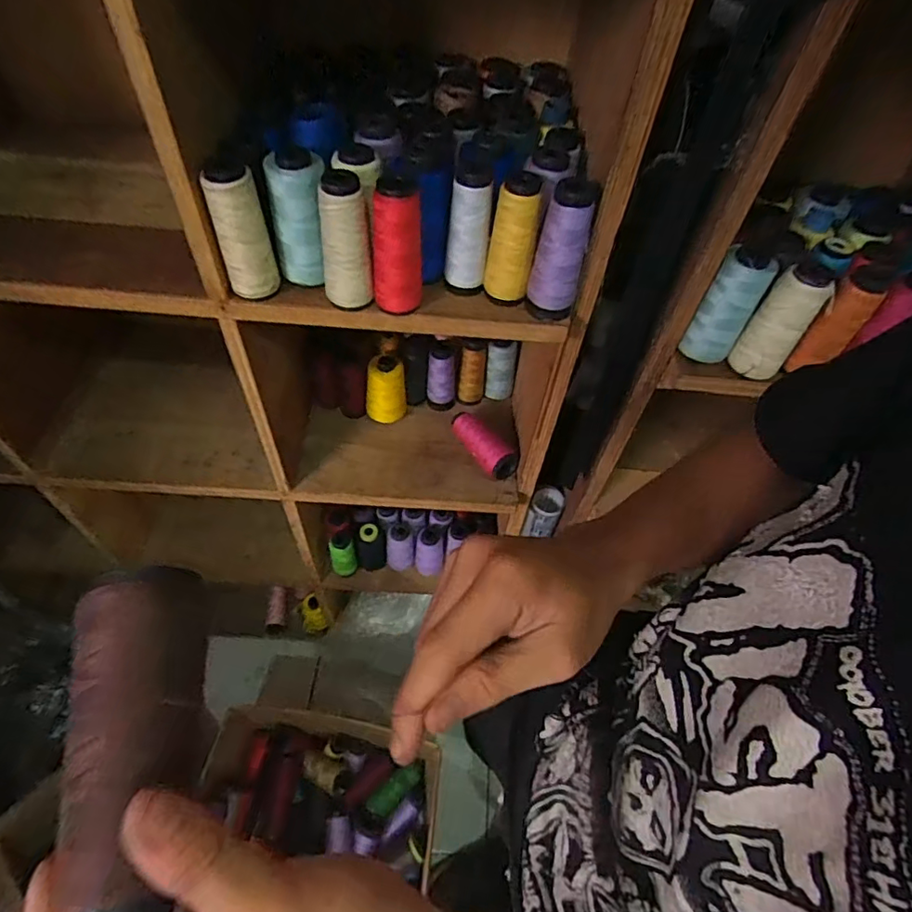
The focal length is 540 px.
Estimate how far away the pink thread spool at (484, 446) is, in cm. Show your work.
Edge pixels: (452, 419), (513, 473)
Actual size: about 12.0 cm
Size in the image = sqrt((513 - 452)^2 + (473 - 419)^2) = 81 px
Depth = focal length * actual size / size in the image = 540 * 12.0 / 81 = 80.0 cm
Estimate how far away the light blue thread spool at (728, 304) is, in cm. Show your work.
Edge pixels: (756, 250), (694, 362)
Actual size: about 12.3 cm
Size in the image = sqrt((756 - 694)^2 + (362 - 250)^2) = 128 px
Depth = focal length * actual size / size in the image = 540 * 12.3 / 128 = 51.9 cm
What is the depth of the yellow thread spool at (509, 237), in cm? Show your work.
Edge pixels: (527, 170), (500, 304)
Actual size: about 12.2 cm
Size in the image = sqrt((527 - 500)^2 + (304 - 170)^2) = 137 px
Depth = focal length * actual size / size in the image = 540 * 12.2 / 137 = 48.1 cm
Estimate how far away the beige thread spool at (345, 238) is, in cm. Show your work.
Edge pixels: (340, 169), (350, 310)
Actual size: about 12.0 cm
Size in the image = sqrt((350 - 340)^2 + (310 - 169)^2) = 141 px
Depth = focal length * actual size / size in the image = 540 * 12.0 / 141 = 46.0 cm
